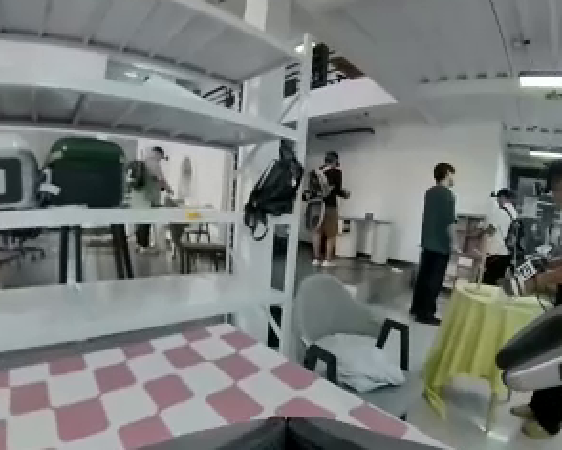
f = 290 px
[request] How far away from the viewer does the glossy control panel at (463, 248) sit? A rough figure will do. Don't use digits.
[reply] not in this picture
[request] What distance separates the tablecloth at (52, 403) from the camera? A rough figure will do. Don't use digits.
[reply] thirty-one centimetres
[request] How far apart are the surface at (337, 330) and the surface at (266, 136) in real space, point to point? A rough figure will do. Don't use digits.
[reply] one hundred centimetres
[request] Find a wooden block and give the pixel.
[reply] no wooden block visible
